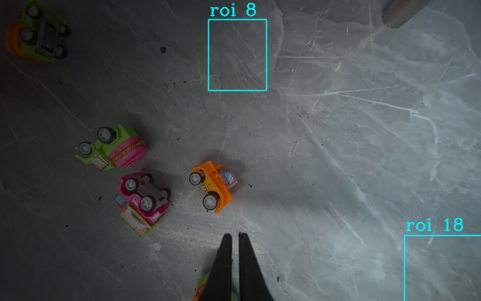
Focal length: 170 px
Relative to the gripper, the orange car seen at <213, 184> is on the left.
